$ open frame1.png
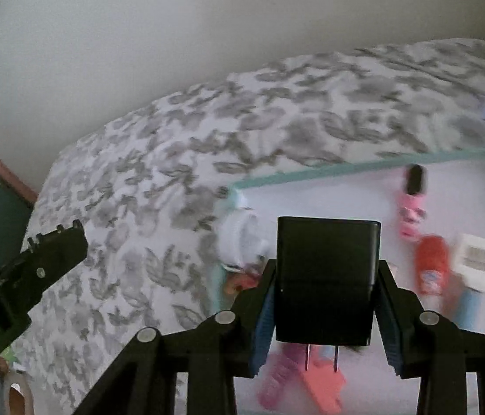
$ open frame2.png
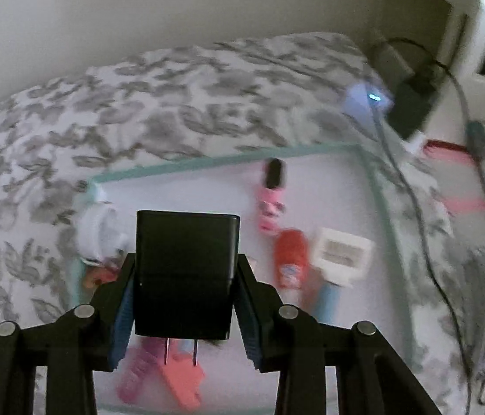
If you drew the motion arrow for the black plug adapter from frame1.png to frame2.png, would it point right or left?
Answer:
Left.
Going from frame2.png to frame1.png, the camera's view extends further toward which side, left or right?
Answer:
Left.
